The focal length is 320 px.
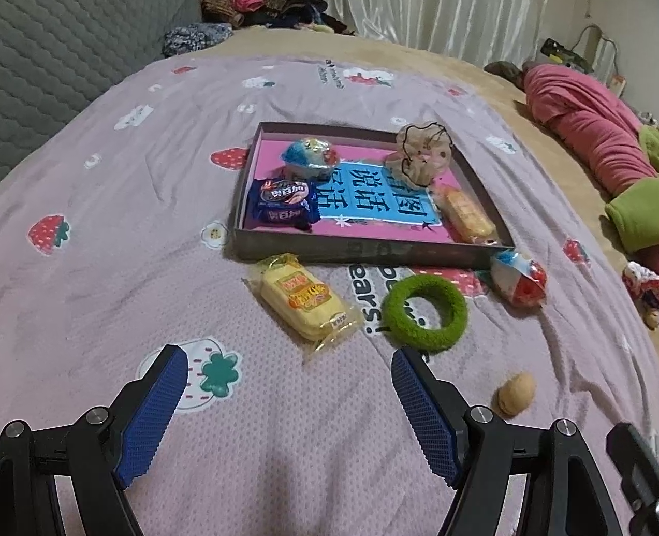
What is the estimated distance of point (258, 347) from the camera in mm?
235

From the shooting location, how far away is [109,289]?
0.780 ft

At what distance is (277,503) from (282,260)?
194 mm

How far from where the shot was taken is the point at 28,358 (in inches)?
6.85

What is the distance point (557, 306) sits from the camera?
0.30 meters

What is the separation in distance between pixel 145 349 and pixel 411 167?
37.0 centimetres

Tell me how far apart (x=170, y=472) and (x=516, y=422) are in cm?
26.1

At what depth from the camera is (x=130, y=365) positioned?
0.658 feet

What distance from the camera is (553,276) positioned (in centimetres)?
33.4

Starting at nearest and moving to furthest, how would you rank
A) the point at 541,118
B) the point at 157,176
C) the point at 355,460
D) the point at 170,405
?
1. the point at 170,405
2. the point at 355,460
3. the point at 157,176
4. the point at 541,118

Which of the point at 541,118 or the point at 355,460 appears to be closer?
the point at 355,460

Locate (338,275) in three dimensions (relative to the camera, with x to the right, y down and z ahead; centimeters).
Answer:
(0.8, 0.7, 30.5)

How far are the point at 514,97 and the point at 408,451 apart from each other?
1335 millimetres

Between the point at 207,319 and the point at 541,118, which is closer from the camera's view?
the point at 207,319

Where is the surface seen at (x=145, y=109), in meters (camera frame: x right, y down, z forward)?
(-0.337, -0.301, 0.474)

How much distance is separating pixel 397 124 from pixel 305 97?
186 millimetres

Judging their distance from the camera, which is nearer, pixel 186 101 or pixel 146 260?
pixel 146 260

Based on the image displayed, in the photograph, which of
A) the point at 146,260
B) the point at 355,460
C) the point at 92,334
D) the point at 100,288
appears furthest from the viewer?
the point at 146,260

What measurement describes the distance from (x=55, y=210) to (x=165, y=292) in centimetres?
21.8

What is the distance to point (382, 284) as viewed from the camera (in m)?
0.30

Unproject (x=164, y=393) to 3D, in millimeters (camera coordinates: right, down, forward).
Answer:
(-53, 41, 88)

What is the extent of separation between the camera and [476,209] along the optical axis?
0.35 m

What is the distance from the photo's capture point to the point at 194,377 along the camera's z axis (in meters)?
0.21
